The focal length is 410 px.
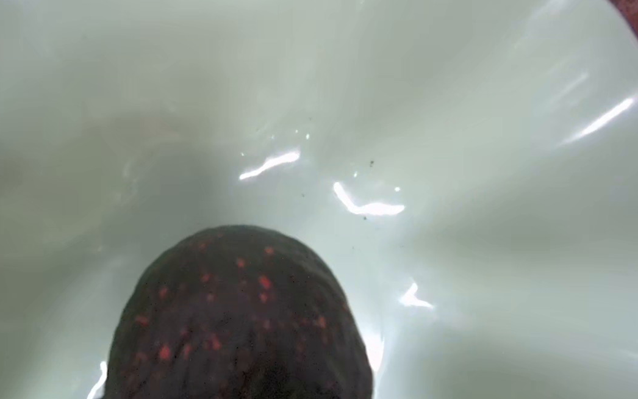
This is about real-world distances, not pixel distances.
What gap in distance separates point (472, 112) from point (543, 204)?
0.107 ft

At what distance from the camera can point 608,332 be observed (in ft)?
0.451

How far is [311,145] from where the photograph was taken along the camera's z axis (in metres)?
0.139

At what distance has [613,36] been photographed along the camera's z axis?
0.352 ft

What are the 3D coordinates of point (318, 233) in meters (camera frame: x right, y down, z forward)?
(-0.002, 0.011, 0.149)

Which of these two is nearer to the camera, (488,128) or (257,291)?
(257,291)

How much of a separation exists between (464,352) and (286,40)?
0.119 metres

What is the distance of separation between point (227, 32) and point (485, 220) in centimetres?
9.6

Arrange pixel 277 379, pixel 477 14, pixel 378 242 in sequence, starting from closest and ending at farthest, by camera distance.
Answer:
pixel 277 379 < pixel 477 14 < pixel 378 242

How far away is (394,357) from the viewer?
16.3 centimetres

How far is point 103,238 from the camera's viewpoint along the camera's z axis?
0.118m

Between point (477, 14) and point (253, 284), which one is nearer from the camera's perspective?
point (253, 284)

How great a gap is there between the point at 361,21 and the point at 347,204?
6.3 cm

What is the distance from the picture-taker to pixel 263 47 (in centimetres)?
10.1

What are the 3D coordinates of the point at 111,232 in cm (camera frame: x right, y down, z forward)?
(-6.5, 1.0, 11.9)

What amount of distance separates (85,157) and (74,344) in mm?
61

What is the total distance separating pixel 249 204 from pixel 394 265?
0.190 feet

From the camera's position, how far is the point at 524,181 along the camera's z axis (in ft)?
0.433

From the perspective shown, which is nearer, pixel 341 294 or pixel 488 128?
pixel 341 294

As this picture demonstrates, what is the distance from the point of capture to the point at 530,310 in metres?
0.145

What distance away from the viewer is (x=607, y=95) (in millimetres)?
118

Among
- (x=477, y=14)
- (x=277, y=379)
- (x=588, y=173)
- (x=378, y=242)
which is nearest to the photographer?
(x=277, y=379)

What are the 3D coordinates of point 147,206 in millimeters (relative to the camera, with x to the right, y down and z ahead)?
(-55, 2, 123)
